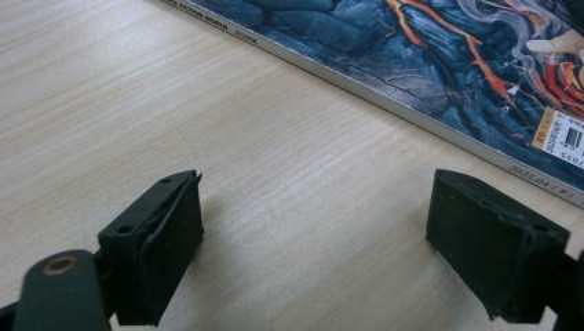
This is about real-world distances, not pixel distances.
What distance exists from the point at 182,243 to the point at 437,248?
77mm

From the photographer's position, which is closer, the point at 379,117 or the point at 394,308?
the point at 394,308

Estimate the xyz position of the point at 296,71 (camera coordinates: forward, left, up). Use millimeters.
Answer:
(132, -2, 42)

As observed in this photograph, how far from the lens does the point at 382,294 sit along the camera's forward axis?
0.309ft

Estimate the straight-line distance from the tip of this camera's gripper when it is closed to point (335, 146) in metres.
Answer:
0.017

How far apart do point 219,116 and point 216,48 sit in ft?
0.122

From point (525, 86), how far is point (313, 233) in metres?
0.104

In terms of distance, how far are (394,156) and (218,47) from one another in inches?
3.63

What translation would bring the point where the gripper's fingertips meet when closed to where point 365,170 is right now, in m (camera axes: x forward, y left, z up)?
(-0.001, -0.018, 0.006)

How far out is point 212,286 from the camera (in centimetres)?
9.5

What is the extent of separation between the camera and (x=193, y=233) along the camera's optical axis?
3.22 inches

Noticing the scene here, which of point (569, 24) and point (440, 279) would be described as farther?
point (569, 24)

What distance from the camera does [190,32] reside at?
0.141 m

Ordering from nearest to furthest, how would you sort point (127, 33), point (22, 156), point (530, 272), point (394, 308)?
point (530, 272), point (394, 308), point (22, 156), point (127, 33)

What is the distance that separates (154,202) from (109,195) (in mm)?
50

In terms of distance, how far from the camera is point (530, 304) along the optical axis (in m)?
0.060

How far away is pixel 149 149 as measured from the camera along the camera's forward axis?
115 millimetres

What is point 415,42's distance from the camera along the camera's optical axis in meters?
0.130

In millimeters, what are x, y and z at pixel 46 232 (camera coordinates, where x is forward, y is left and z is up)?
(101, 84, -23)

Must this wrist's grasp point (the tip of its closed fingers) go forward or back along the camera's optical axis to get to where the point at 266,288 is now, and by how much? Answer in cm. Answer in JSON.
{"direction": "back", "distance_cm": 1.9}

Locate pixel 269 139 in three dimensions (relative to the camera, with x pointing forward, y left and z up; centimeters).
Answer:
(11.7, 0.9, 1.0)

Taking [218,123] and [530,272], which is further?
[218,123]

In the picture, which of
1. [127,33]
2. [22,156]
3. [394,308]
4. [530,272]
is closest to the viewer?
[530,272]

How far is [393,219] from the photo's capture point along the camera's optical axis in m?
0.104

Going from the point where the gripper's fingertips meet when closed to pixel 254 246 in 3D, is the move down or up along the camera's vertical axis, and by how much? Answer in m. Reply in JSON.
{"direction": "down", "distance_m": 0.019}

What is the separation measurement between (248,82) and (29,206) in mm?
93

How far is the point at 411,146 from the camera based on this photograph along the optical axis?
4.59 inches
